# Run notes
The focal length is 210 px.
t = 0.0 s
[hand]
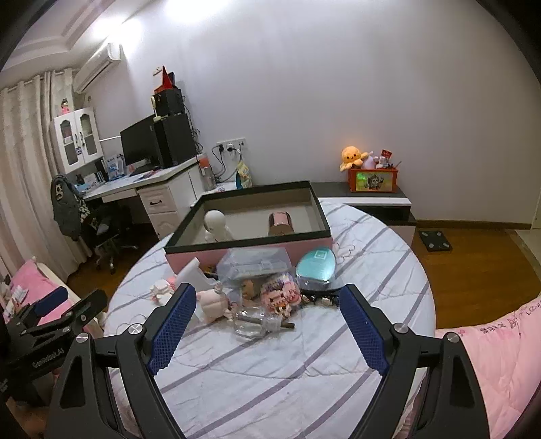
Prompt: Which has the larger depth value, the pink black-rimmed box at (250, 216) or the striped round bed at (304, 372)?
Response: pink black-rimmed box

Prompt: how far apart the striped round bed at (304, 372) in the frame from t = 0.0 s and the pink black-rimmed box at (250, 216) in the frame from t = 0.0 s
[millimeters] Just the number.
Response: 372

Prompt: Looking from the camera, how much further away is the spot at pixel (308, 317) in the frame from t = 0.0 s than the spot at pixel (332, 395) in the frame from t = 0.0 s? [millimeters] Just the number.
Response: 91

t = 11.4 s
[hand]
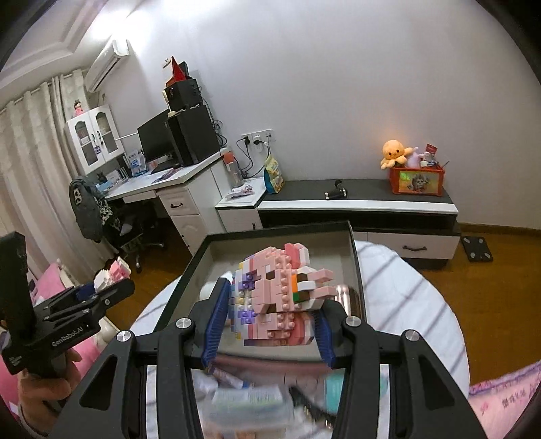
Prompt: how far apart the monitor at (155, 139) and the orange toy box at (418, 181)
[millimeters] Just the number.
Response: 1904

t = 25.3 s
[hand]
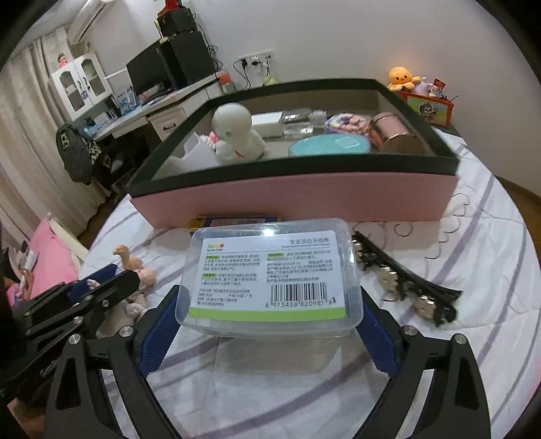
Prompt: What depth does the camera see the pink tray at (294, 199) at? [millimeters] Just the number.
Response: 144

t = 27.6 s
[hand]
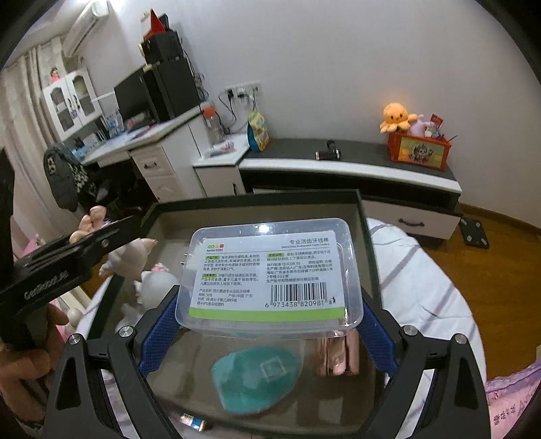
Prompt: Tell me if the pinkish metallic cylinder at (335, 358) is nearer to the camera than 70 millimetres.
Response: no

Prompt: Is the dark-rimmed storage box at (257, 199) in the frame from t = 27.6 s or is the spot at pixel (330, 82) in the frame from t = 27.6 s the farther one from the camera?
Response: spot at pixel (330, 82) in the frame from t = 27.6 s

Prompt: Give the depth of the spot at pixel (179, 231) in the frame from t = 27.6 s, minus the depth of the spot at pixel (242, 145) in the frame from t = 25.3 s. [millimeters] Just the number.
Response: 96

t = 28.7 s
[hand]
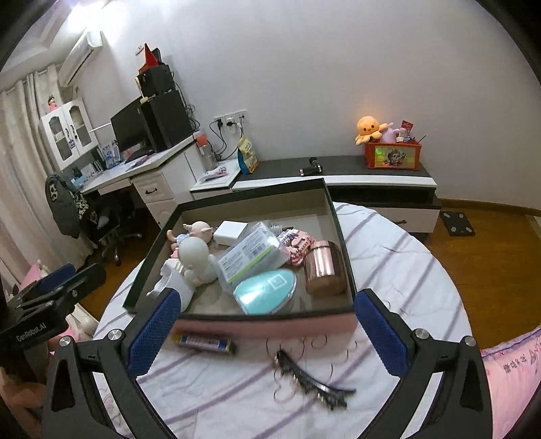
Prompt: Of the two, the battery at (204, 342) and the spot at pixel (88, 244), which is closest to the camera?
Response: battery at (204, 342)

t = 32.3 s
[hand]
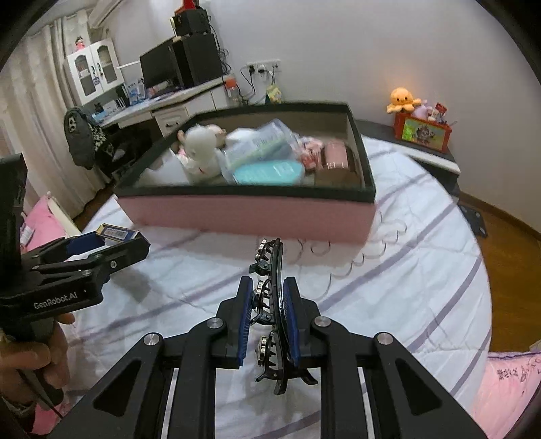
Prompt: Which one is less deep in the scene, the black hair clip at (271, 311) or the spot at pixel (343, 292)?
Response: black hair clip at (271, 311)

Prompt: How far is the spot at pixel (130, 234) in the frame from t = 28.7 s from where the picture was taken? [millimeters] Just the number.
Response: 1748

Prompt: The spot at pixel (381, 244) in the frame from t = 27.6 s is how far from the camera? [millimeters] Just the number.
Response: 224

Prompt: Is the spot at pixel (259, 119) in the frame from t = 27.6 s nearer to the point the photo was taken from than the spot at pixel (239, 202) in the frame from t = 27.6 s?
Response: no

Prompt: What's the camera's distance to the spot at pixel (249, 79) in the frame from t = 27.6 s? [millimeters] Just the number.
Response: 999

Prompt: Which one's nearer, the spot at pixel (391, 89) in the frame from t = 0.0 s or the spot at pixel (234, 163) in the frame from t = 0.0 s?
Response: spot at pixel (391, 89) in the frame from t = 0.0 s

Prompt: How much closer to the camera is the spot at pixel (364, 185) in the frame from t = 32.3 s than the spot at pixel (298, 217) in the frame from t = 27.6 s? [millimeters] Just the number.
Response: 91

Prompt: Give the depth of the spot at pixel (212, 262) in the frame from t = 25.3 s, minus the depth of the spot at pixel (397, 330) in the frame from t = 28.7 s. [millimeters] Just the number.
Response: 37

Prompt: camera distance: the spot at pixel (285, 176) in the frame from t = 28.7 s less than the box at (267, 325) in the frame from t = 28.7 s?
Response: no

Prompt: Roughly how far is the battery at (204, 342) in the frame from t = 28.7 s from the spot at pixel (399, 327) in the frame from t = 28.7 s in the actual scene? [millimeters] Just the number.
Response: 207

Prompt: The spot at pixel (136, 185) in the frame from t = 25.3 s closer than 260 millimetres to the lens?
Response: yes

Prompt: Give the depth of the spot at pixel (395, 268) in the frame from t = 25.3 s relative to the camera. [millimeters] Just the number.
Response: 110

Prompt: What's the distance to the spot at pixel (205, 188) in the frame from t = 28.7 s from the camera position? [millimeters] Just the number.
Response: 1234

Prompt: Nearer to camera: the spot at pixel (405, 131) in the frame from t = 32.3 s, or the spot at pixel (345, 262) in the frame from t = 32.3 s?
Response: spot at pixel (345, 262) in the frame from t = 32.3 s

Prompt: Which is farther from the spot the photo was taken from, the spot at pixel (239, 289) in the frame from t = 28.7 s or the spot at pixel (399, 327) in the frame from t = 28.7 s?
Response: spot at pixel (239, 289) in the frame from t = 28.7 s

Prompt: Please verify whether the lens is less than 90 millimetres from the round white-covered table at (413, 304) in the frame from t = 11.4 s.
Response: no

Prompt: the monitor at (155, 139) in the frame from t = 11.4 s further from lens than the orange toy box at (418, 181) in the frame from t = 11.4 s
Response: yes

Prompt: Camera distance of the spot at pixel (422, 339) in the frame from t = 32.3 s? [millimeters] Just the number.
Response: 106

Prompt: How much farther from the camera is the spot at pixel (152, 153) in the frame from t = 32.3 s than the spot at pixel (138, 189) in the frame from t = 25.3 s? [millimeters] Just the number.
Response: 96

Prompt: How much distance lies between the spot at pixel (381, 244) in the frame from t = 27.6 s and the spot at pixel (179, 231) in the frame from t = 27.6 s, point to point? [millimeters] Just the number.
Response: 282

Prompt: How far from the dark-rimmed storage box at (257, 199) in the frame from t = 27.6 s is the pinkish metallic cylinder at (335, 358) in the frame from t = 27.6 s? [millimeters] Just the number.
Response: 190

